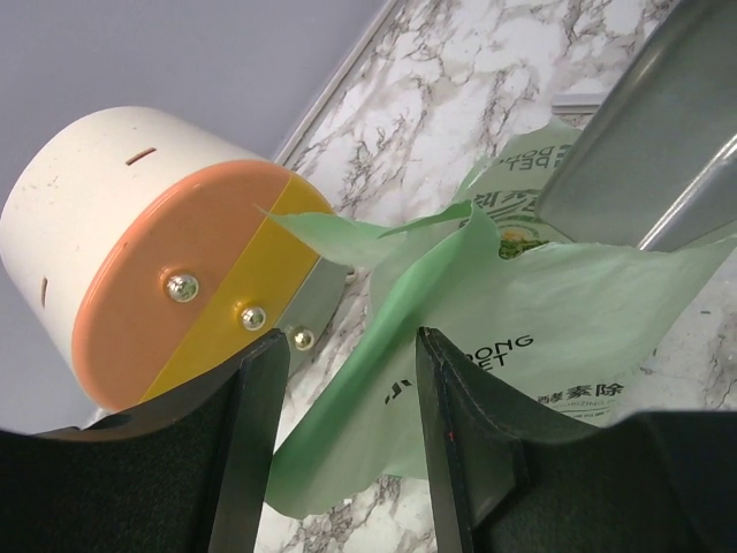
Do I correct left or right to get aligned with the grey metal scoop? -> Right, I think.
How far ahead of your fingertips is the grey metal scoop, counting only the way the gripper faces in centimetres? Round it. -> 7 centimeters along the approach axis.
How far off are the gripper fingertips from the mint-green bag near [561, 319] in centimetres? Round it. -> Approximately 9 centimeters.
